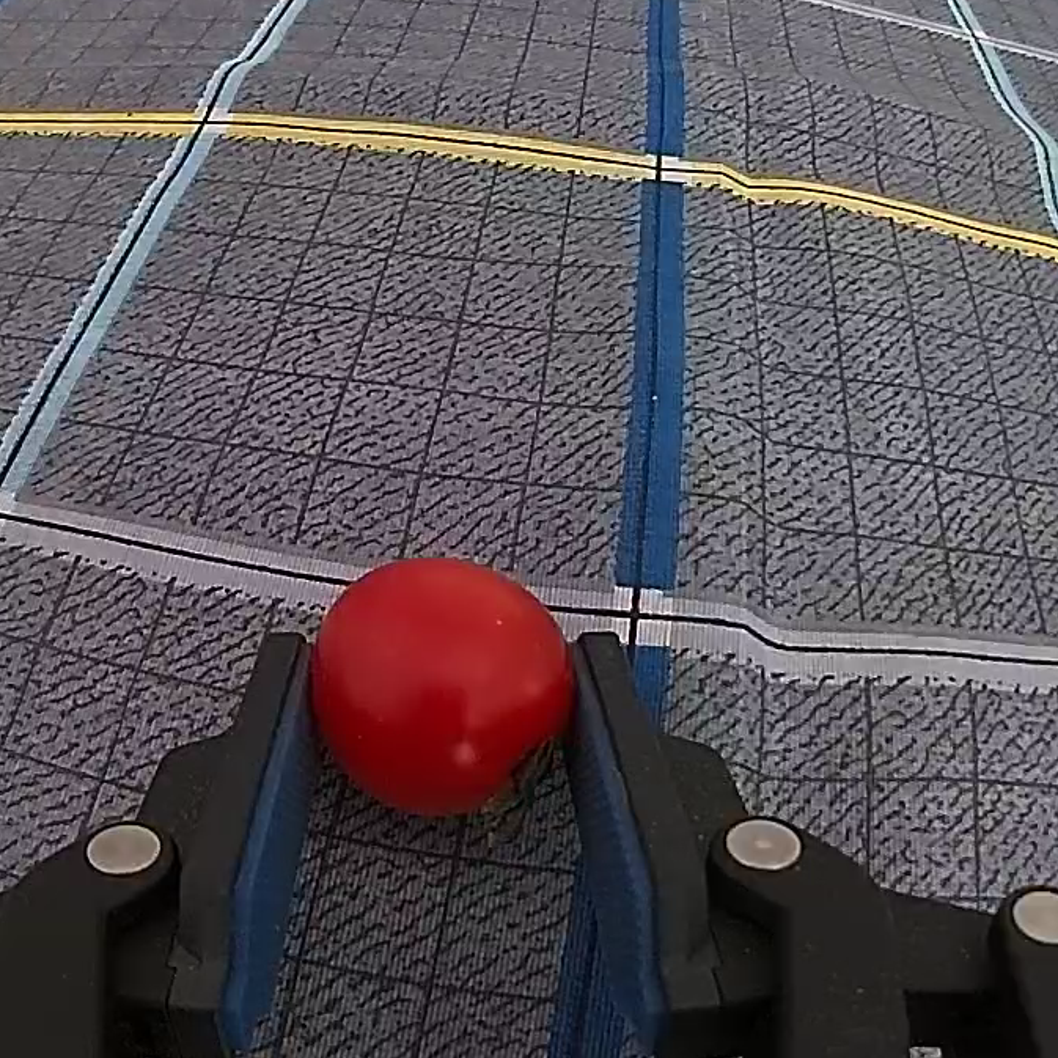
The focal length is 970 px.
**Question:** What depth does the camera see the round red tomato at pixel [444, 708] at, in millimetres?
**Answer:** 103 millimetres

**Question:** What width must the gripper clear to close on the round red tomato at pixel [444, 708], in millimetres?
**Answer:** 30 millimetres

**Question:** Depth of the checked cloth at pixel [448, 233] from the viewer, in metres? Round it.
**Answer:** 0.19 metres

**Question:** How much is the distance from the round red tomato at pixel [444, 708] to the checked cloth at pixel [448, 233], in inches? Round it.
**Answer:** 4 inches

